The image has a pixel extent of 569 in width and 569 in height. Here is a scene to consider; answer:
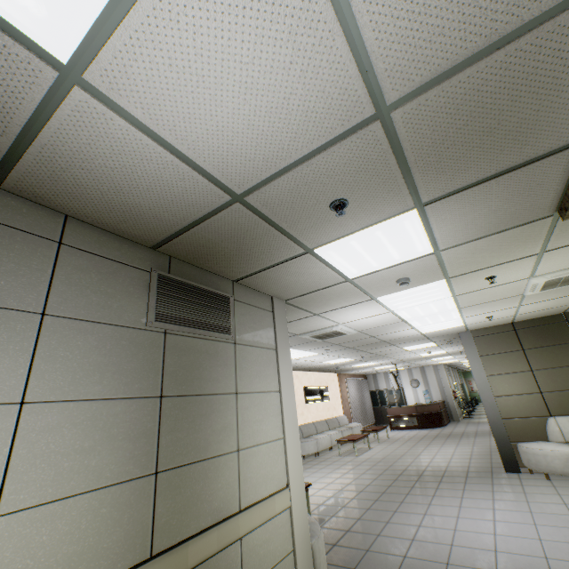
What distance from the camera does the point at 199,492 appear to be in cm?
216

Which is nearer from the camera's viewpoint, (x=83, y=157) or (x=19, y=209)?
(x=83, y=157)

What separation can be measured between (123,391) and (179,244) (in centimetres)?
118

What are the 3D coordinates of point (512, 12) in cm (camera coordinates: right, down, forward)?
(90, -107, 112)

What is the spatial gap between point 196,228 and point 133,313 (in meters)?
0.80

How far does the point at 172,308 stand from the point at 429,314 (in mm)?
4956

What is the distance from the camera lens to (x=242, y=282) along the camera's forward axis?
326cm

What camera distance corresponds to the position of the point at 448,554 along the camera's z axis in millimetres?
3621

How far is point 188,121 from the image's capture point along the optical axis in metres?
1.40

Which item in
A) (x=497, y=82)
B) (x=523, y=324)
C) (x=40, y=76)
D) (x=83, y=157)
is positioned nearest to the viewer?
(x=40, y=76)

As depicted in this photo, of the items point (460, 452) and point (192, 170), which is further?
point (460, 452)

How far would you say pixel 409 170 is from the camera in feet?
6.19

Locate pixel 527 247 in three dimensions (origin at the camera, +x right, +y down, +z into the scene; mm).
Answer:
(2704, -410, 3164)

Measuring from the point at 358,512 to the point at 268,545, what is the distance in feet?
11.8

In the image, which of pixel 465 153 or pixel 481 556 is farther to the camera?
pixel 481 556

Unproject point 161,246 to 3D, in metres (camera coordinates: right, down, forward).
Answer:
(-1.04, -0.32, 2.41)

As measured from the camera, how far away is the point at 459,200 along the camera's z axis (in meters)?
2.23

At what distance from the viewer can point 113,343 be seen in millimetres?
1961

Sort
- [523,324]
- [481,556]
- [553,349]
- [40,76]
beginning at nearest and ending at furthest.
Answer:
[40,76] → [481,556] → [553,349] → [523,324]

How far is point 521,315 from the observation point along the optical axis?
6.53 metres

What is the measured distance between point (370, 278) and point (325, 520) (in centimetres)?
451

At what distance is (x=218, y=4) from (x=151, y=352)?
6.76 ft

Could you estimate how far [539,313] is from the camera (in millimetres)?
6547
